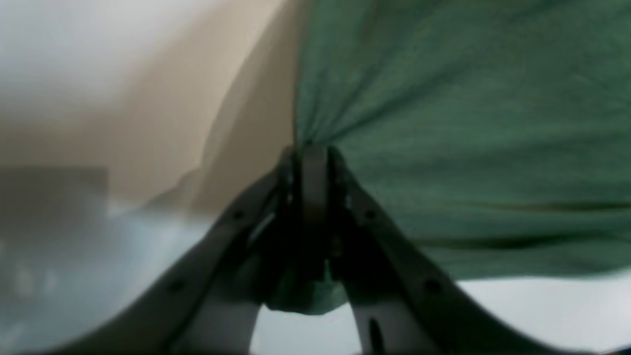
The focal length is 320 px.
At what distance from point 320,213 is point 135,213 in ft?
0.441

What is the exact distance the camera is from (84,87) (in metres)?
0.160

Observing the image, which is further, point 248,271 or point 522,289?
point 522,289

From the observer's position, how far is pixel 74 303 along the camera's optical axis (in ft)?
0.597

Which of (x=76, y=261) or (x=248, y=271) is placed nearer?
(x=248, y=271)

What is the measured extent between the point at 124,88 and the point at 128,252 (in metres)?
0.094

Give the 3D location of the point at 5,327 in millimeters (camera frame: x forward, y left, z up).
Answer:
(174, 180, -87)

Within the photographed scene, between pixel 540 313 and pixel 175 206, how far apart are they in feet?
0.911

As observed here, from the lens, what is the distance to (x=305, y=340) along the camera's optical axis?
0.218 meters

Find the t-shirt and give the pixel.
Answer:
(482,115)

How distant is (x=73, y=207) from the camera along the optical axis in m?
0.171

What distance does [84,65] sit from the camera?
0.158m

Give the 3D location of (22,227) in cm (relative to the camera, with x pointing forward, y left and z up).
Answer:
(16.7, 16.1, -2.8)

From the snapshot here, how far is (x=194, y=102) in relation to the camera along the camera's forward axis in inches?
6.86

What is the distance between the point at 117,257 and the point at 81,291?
1.15 inches

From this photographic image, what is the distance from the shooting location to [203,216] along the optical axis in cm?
18.8

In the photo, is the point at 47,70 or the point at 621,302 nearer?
the point at 47,70

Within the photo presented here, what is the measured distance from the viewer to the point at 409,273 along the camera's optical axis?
0.066m
